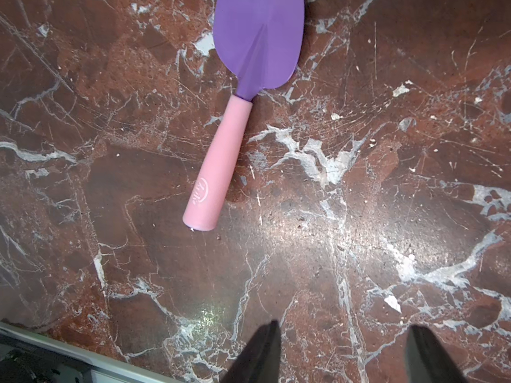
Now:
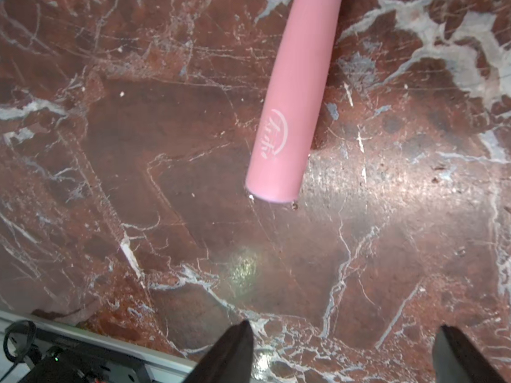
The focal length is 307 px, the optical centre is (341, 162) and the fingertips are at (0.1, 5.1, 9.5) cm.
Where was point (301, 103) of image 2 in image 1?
[218, 175]
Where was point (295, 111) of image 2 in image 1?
[214, 179]
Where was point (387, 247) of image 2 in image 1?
[274, 269]
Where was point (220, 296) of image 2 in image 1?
[162, 304]
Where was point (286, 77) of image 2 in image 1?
[211, 161]
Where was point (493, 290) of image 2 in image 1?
[337, 302]
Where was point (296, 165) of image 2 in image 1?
[213, 210]
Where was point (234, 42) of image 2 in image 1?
[191, 135]
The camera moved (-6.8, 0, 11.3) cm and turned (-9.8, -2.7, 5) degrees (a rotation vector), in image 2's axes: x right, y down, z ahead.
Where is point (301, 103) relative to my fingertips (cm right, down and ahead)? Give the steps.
Match in image 1: (218, 175)
Lens distortion: small
With the camera's turn undone = (218, 175) rotated by (9.8, 2.7, -5) degrees = (233, 133)
Disparity in x = 233 - 301 = -68 px
Pixels from centre = 233 - 341 = -108 px
Depth = (focal length * move right - pixels from centre * move ahead) / disparity = (307 * (-6.8) - (-108) * 11.3) / (-68) = (-2087.6 - (-1220.4)) / (-68) = -867.2 / (-68) = 12.8 cm
Right of the camera: about -1.7 cm
Down from the camera: about -2.3 cm
From the fingertips = (right, down, depth) - fingertips = (-1.7, -2.3, 12.8) - (0.1, 5.1, 9.5) = (-1.8, -7.4, 3.3) cm
If I closed now, would that point be between the fingertips? no
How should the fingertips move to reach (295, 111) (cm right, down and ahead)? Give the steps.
Match in image 1: (214, 179)
Lens distortion: small
With the camera's turn undone = (214, 179) rotated by (9.8, 2.7, -5) degrees = (230, 137)
Disparity in x = 230 - 295 = -65 px
Pixels from centre = 230 - 341 = -111 px
Depth = (focal length * move right - pixels from centre * move ahead) / disparity = (307 * (-6.8) - (-111) * 11.3) / (-65) = (-2087.6 - (-1254.3)) / (-65) = -833.3 / (-65) = 12.8 cm
Right of the camera = (x - centre x) * depth / focal length = (295 - 341) * 12.8 / 307 = -1.9 cm
Down from the camera = (y - centre y) * depth / focal length = (111 - 162) * 12.8 / 307 = -2.1 cm
From the fingertips = (right, down, depth) - fingertips = (-1.9, -2.1, 12.8) - (0.1, 5.1, 9.5) = (-2.0, -7.2, 3.3) cm
If I closed now, would that point be between the fingertips? no
